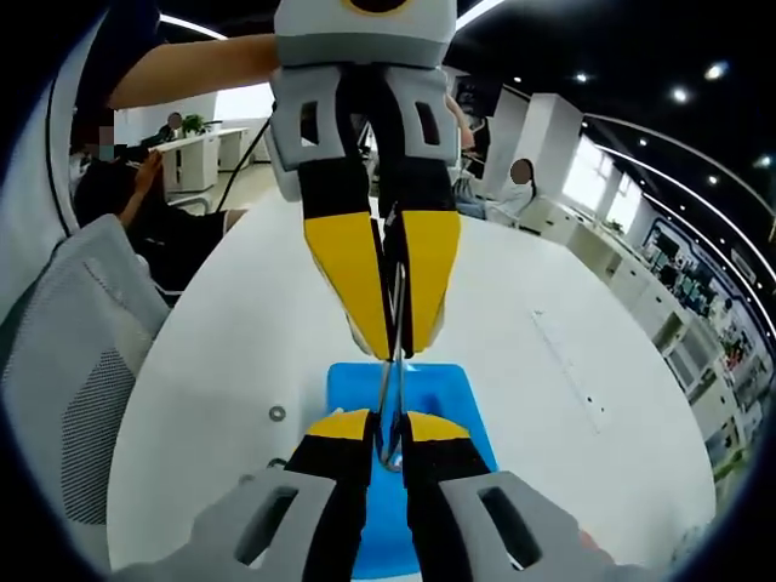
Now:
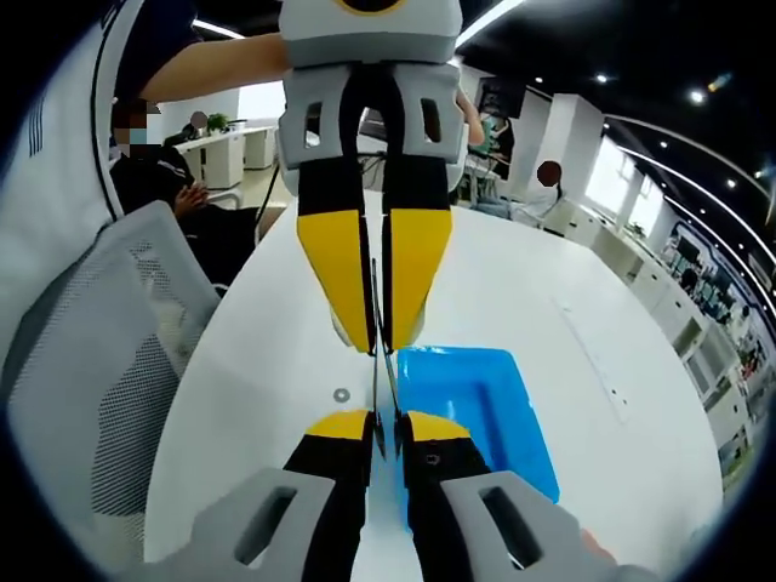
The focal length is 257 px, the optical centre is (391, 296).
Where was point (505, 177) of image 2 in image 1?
[479, 176]
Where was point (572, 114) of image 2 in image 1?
[550, 113]
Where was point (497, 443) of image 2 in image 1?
hidden
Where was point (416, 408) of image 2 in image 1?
hidden
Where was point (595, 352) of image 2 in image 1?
[569, 356]
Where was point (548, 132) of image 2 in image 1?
[525, 131]
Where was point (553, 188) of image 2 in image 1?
[527, 186]
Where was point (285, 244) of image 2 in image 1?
[237, 251]
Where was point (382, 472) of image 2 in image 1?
hidden
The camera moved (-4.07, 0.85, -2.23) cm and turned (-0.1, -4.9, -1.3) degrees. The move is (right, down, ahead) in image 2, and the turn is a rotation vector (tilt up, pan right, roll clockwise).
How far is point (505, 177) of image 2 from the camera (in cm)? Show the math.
Same point in image 1: (479, 176)
Lens distortion: too large to triangulate
Estimated depth: about 226.0 cm
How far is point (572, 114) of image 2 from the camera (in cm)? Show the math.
Same point in image 1: (550, 113)
Lens distortion: too large to triangulate
Estimated depth: about 238.1 cm
